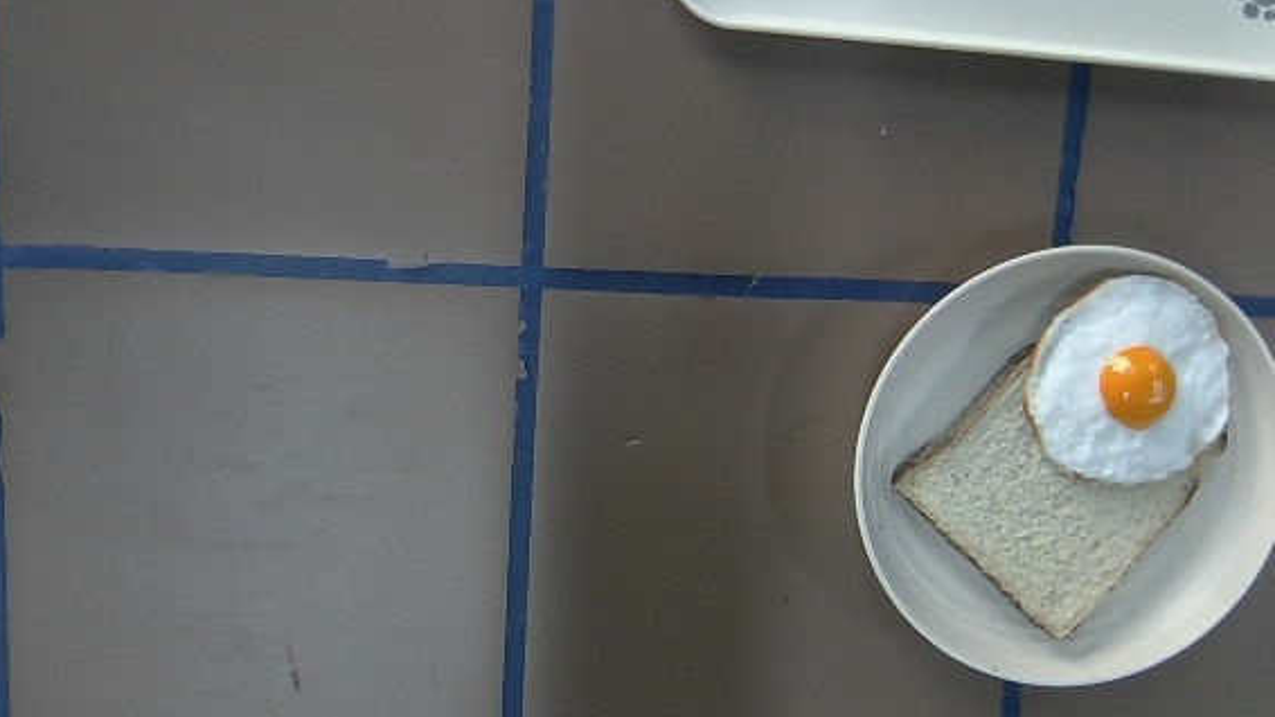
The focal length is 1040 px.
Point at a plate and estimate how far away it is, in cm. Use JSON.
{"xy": [1201, 564], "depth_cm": 48.7}
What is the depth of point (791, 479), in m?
0.491
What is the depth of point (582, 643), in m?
0.500
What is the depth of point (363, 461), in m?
0.485
